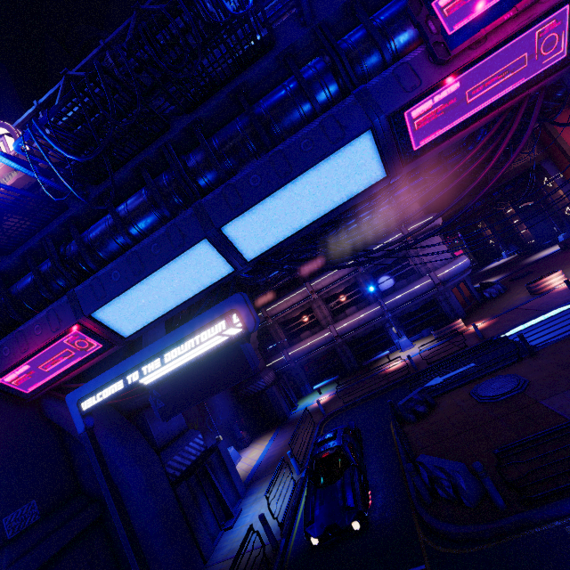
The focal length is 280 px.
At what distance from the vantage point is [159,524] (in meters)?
9.85

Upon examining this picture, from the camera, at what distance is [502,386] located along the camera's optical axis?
11.4 metres

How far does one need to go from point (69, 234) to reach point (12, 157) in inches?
122

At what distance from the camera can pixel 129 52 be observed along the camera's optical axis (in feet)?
19.1

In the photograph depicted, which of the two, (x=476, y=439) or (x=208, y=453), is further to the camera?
(x=208, y=453)

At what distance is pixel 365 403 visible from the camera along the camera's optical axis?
18031mm

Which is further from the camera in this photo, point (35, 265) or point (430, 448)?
point (430, 448)

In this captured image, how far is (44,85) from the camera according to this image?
114 feet

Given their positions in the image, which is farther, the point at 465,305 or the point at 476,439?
the point at 465,305

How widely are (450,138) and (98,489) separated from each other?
1625cm

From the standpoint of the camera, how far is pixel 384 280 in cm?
2642

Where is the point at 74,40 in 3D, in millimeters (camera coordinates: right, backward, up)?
(-25983, -35156, 30157)

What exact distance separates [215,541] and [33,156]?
574 inches

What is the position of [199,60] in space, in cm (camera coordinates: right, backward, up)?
(-155, -516, 407)

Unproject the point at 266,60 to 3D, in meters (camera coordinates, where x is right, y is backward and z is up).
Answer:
(-0.47, -7.32, 5.77)

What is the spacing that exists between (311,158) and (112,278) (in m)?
6.64

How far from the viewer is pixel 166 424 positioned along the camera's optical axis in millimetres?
13297

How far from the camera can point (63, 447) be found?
1100 cm

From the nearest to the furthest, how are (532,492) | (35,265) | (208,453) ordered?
(532,492)
(35,265)
(208,453)

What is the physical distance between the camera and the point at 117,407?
12.4 m

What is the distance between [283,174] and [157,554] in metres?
12.8

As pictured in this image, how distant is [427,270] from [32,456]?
27284 mm

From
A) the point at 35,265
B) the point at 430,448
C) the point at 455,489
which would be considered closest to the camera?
the point at 455,489
